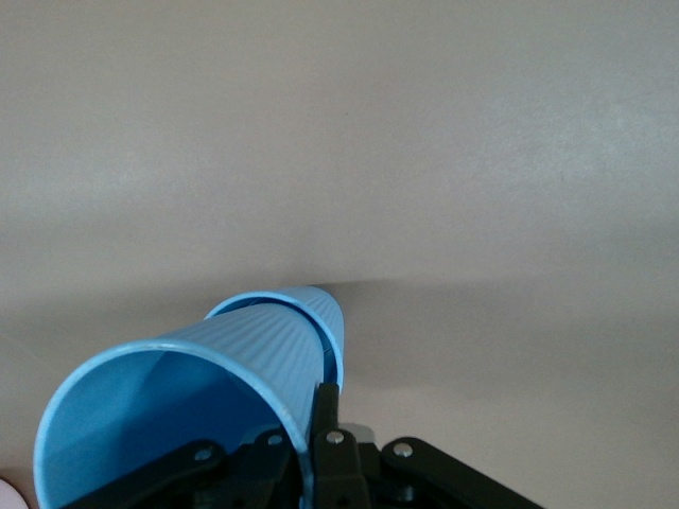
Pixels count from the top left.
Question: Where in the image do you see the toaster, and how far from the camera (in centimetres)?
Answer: I can't find the toaster in this picture.

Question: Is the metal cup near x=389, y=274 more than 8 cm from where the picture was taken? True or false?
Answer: I can't tell, because I don't see any metal cup.

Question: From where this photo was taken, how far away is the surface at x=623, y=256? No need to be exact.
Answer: 28 cm

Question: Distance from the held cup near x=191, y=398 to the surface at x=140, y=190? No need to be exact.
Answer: 20 cm

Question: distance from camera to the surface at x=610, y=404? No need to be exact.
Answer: 29 cm

